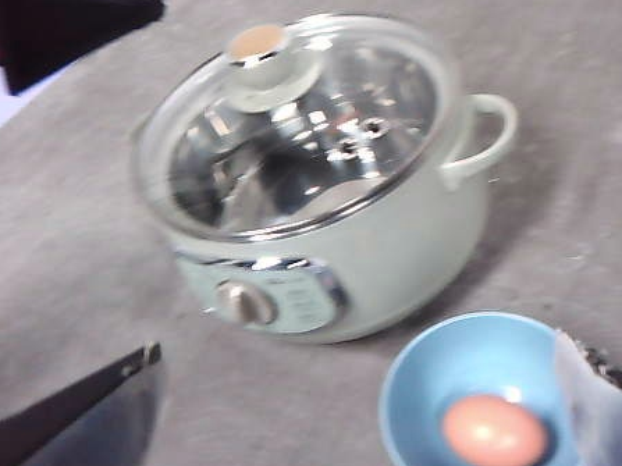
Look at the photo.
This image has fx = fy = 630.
Which is farther away in this picture, the point at column 546, row 381 or the point at column 124, row 84?
point at column 124, row 84
What's the 3D distance the blue plate @ column 413, row 463 to the steamer @ column 370, row 256? Report lengths in mm.
123
How far does the blue plate @ column 413, row 463 lie from the point of view of this shot? Report lengths in mm.
346
Guess how far the point at column 398, row 380 is from the lens. Report lengths in mm.
372
